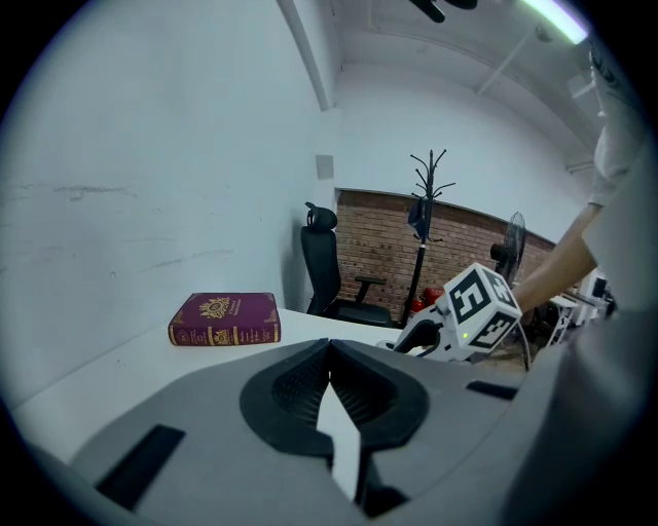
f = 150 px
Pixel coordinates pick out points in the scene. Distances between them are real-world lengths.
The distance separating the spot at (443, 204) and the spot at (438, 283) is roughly 88 cm.
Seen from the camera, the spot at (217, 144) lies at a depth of 33 cm.
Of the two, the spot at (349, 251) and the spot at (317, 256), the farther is the spot at (349, 251).
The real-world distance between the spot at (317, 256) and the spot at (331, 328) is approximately 59 cm.
